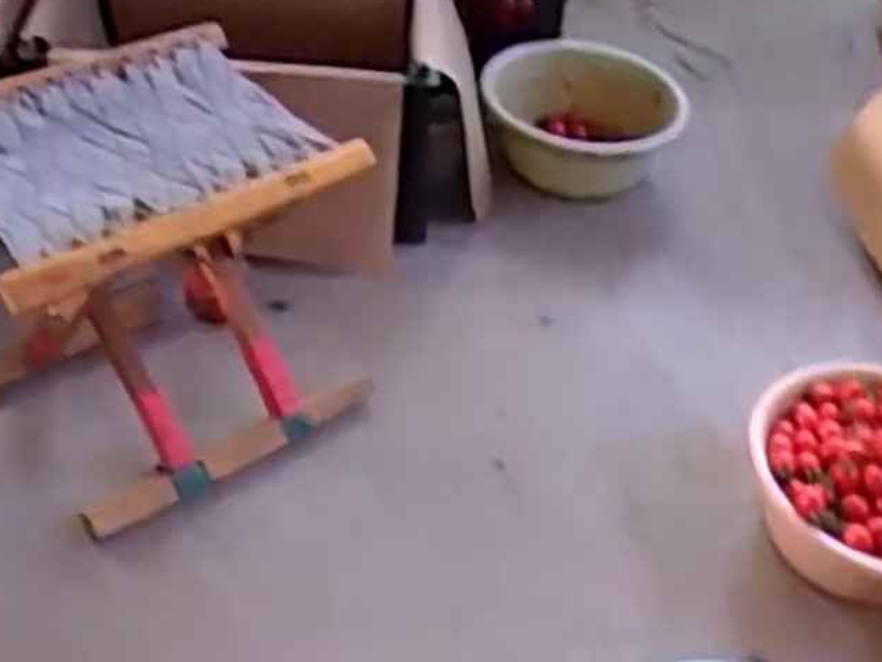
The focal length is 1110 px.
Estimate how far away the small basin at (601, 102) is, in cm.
143.5
